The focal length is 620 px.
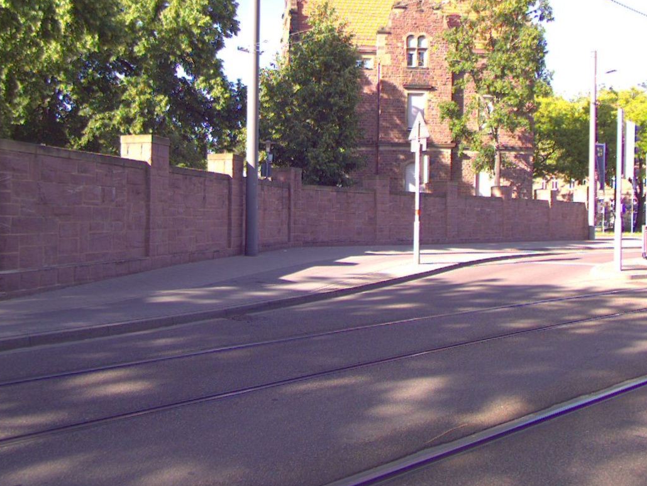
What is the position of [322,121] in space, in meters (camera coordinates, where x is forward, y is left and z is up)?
(25.89, 0.10, 4.91)

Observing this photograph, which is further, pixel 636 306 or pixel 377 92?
pixel 377 92

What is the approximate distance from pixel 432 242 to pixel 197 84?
17882 millimetres

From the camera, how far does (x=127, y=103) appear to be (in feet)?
102

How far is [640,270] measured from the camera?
54.6ft

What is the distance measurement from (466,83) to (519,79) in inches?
312

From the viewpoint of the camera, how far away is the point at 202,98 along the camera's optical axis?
35.1 meters

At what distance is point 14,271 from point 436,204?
21.3m

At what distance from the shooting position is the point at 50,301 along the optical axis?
28.1 feet

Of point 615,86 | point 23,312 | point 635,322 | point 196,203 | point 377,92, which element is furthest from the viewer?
point 615,86

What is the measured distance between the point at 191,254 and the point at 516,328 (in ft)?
27.0

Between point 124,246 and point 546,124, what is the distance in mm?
57824

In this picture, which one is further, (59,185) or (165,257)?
(165,257)

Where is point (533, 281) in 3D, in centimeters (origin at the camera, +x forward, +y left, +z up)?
(1377, -442, -77)

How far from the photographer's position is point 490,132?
40.2 meters

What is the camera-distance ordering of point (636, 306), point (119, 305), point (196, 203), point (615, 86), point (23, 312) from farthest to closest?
1. point (615, 86)
2. point (196, 203)
3. point (636, 306)
4. point (119, 305)
5. point (23, 312)

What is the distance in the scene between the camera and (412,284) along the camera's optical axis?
12.9 meters

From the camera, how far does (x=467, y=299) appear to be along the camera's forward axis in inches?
431

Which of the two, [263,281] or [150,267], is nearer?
[263,281]

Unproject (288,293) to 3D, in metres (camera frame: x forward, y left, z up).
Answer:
(10.47, 0.61, -0.81)

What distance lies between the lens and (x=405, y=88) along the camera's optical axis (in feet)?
144

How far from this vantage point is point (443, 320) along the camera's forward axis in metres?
8.93

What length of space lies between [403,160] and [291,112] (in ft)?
62.4
